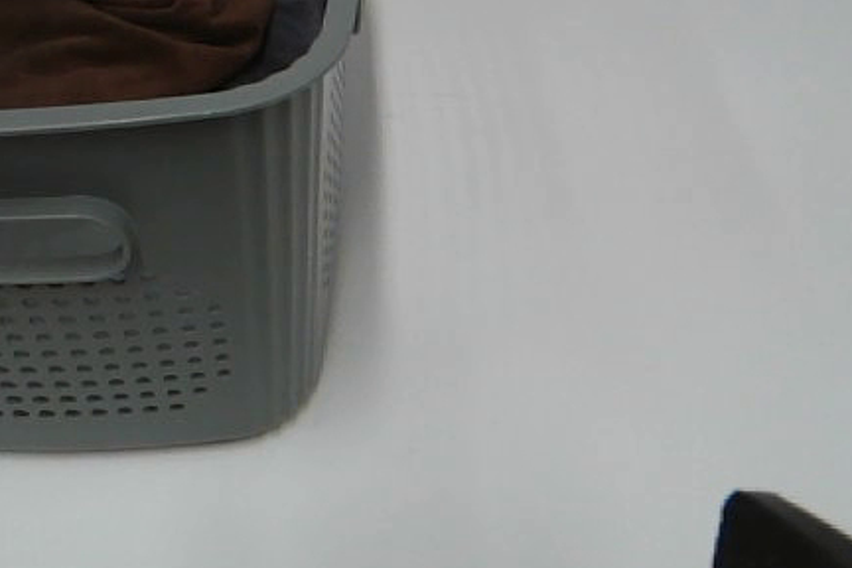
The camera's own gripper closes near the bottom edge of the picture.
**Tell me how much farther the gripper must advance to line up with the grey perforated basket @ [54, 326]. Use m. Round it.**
0.19 metres ahead.

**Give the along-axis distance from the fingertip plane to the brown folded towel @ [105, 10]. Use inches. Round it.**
Around 16 inches to go.

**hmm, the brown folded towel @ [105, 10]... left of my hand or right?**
That's left.

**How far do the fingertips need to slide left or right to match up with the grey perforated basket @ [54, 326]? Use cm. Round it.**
9 centimetres left to line up with the grey perforated basket @ [54, 326].

